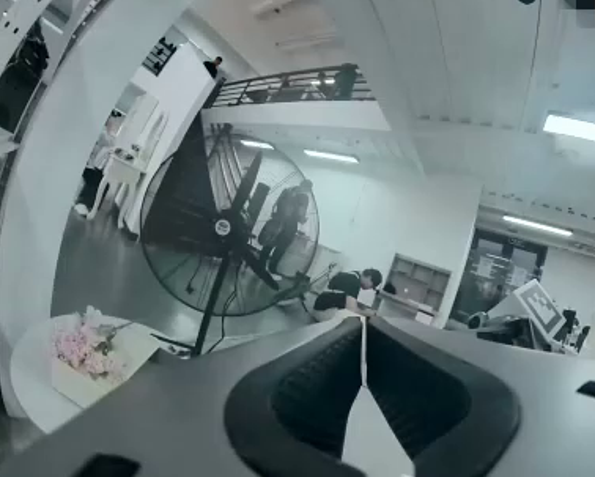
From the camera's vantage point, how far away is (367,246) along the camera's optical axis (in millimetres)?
3589

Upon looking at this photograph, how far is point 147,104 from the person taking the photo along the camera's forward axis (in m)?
3.57

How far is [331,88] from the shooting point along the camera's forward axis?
359.6 centimetres

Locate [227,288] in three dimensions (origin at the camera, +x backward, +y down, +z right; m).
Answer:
(-1.158, 0.239, -0.333)

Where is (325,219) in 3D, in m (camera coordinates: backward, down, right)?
(-4.030, -0.317, 0.459)

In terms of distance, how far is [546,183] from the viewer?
2041 mm

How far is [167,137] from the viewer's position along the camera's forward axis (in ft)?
8.87

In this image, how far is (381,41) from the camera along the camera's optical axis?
1.48 meters

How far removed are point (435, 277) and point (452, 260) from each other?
357 mm

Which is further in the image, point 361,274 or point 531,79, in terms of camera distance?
point 361,274

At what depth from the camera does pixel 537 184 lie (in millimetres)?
2199

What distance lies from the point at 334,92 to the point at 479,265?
15.295ft

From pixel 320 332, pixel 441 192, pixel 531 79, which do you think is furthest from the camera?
pixel 441 192

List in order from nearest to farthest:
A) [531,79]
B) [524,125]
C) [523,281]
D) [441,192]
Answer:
[531,79]
[524,125]
[441,192]
[523,281]

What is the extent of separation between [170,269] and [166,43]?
6.68m

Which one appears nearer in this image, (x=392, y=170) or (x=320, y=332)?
(x=320, y=332)

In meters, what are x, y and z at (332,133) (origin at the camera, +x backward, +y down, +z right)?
(-3.384, -1.618, 0.497)

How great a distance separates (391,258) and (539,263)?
365.7 cm

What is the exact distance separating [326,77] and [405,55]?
253.0 cm

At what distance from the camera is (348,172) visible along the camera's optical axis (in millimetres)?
3966

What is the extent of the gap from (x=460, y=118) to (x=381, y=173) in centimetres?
174.6

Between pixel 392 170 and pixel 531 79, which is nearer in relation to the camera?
pixel 531 79

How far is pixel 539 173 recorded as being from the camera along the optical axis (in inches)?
77.59
